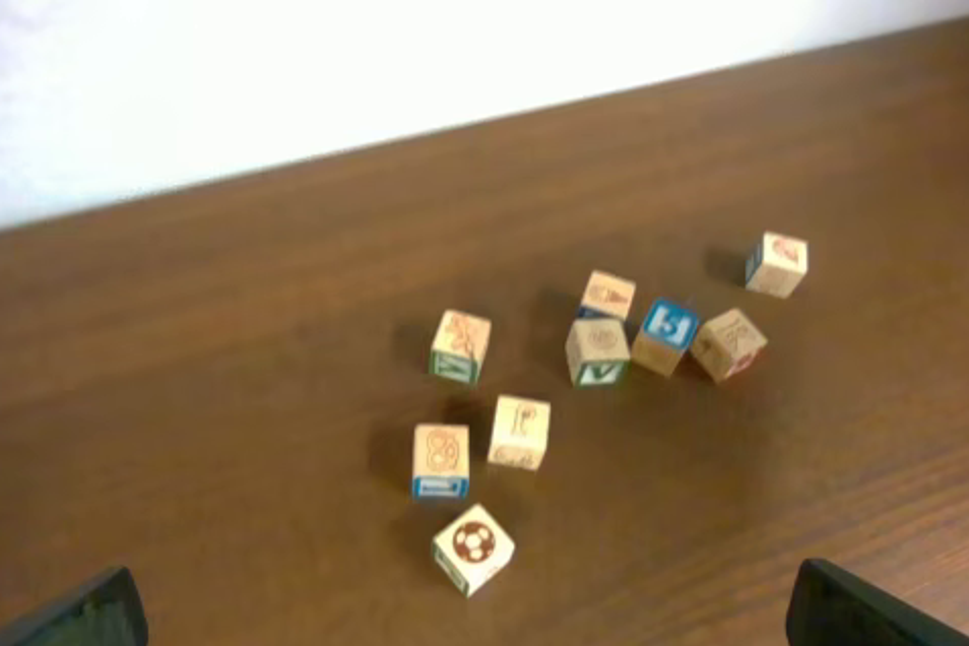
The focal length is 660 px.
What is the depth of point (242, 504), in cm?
36.8
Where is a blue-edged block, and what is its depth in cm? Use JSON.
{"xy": [669, 326], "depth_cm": 41.7}
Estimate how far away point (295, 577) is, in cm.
34.9
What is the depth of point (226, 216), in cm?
48.5
